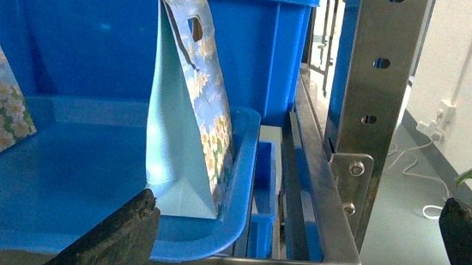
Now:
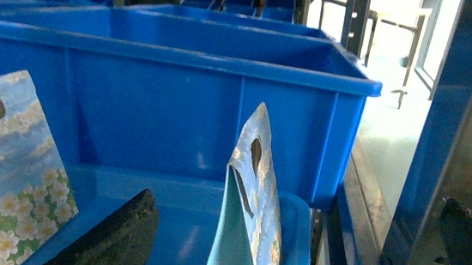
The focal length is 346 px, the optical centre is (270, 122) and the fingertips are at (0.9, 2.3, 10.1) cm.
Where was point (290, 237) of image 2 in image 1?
[241, 135]
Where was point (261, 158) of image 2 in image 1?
[202, 38]
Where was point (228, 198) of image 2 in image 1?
[162, 33]
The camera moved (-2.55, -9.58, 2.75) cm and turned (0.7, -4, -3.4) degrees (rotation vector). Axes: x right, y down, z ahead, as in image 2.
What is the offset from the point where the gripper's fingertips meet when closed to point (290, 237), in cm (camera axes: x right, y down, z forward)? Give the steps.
In image 1: (241, 135)
Lens distortion: small
With the camera's turn undone = (241, 135) rotated by (-0.7, 4, 3.4) degrees = (264, 138)
Parallax in y = 138 - 237 = -99 px
Pixels from centre = 138 - 122 = 16 px
Depth = (focal length · move down - pixels from centre · move ahead) / parallax = (346 · (-9.58) - 16 · 2.75) / (-99) = (-3314.68 - 44) / (-99) = -3358.68 / (-99) = 33.9 cm
Right of the camera = (x - centre x) · depth / focal length = (290 - 270) · 33.9 / 346 = 2.0 cm
Down from the camera = (y - centre y) · depth / focal length = (237 - 122) · 33.9 / 346 = 11.3 cm
From the fingertips = (right, down, depth) - fingertips = (2.0, 11.3, 33.9) - (0.9, 2.3, 10.1) = (1.1, 9.0, 23.8) cm
Would closing now pinch that exact spot? no
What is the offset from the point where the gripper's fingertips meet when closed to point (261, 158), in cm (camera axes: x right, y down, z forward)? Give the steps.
In image 1: (202, 38)
Lens distortion: small
With the camera's turn undone = (202, 38) rotated by (-0.7, 4, 3.4) degrees = (232, 40)
Parallax in y = 40 - 158 = -118 px
Pixels from centre = 40 - 122 = -82 px
Depth = (focal length · move down - pixels from centre · move ahead) / parallax = (346 · (-9.58) - (-82) · 2.75) / (-118) = (-3314.68 - (-225.5)) / (-118) = -3089.18 / (-118) = 26.2 cm
Right of the camera = (x - centre x) · depth / focal length = (261 - 270) · 26.2 / 346 = -0.7 cm
Down from the camera = (y - centre y) · depth / focal length = (158 - 122) · 26.2 / 346 = 2.7 cm
From the fingertips = (right, down, depth) - fingertips = (-0.7, 2.7, 26.2) - (0.9, 2.3, 10.1) = (-1.6, 0.4, 16.1) cm
Would closing now pinch that exact spot? no
